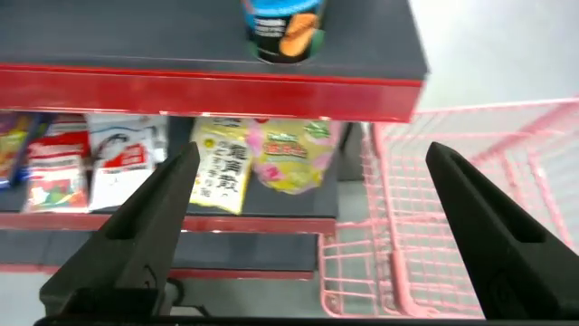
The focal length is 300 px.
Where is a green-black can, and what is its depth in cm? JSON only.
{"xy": [282, 25], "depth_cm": 20.1}
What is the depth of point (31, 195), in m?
0.608
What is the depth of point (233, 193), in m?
0.618
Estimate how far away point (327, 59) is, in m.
0.237
